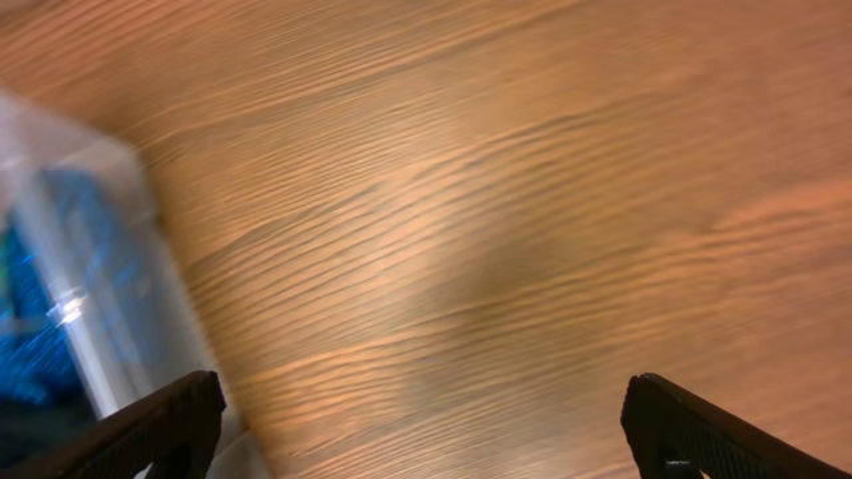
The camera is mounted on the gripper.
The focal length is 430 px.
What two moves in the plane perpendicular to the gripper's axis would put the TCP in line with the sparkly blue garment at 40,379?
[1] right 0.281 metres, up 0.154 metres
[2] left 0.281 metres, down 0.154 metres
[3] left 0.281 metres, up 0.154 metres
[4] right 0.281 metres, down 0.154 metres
2
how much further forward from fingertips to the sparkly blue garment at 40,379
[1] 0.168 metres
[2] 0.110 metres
1
